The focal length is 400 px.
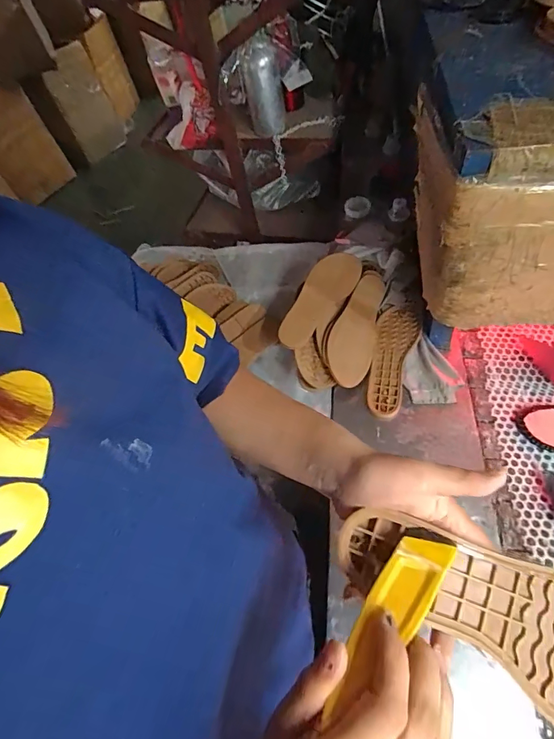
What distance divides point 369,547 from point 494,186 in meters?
0.424

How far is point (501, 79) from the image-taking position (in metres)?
0.544

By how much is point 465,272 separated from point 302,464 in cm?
39.4

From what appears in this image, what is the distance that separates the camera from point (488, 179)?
433 millimetres

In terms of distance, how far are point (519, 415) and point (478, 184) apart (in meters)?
0.417

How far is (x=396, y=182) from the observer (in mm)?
1025

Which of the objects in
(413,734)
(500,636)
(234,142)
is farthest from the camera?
(234,142)

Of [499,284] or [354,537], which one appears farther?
[499,284]

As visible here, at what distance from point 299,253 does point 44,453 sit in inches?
33.07

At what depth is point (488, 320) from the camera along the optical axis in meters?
0.608

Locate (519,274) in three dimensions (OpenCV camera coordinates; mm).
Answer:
(350, -142, 531)

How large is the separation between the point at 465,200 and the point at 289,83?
1.947ft

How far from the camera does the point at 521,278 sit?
0.535m

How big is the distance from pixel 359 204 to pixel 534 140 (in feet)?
1.902

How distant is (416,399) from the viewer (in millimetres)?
695

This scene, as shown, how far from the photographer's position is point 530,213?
0.453 m

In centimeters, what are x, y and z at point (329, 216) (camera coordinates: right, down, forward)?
(17.8, -49.8, 120.4)

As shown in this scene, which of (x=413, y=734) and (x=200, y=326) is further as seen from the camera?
(x=200, y=326)

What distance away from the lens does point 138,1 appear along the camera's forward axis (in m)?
0.746

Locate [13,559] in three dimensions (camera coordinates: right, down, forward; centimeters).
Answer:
(-9.9, 6.9, 17.5)

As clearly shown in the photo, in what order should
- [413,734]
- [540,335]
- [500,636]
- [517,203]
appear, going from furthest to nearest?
[540,335] → [517,203] → [500,636] → [413,734]

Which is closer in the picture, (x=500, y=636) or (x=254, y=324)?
(x=500, y=636)

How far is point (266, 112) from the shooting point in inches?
35.03
